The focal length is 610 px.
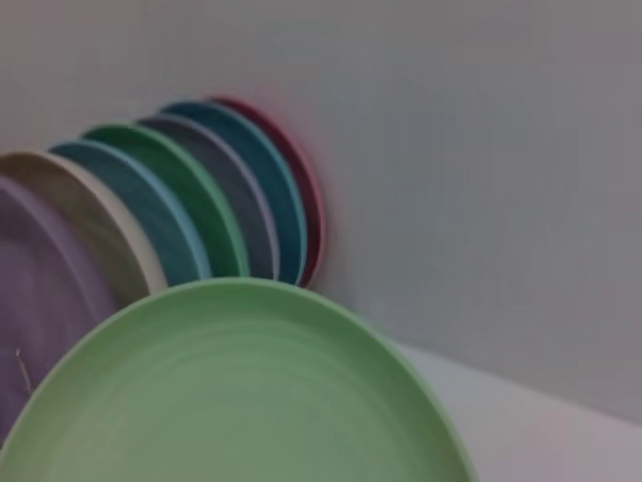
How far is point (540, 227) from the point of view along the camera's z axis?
39.7cm

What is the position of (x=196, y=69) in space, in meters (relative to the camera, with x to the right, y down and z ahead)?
(-0.105, -0.137, 0.486)

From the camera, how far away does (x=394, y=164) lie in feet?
1.415

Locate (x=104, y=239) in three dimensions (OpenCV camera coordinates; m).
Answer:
(-0.122, -0.002, 0.334)

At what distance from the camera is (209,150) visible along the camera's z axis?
41.3 centimetres

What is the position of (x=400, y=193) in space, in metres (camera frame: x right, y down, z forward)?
(0.053, -0.036, 0.439)

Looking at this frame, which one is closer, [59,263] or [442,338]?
[59,263]

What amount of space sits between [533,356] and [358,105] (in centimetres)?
21.7

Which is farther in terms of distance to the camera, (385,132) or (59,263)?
(385,132)

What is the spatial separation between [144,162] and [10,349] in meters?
0.139

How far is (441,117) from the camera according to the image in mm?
399

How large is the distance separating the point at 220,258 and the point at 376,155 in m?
0.135

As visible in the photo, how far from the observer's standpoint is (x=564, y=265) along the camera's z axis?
1.309ft

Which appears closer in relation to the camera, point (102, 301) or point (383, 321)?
point (102, 301)

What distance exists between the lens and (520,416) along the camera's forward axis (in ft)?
1.386

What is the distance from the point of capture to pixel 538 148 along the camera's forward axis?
37.7cm

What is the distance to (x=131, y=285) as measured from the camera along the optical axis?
33.4 centimetres

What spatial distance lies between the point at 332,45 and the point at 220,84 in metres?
0.110

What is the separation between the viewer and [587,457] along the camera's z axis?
1.274ft

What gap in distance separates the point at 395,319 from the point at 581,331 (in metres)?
0.139

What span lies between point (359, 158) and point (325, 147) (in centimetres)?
2.9
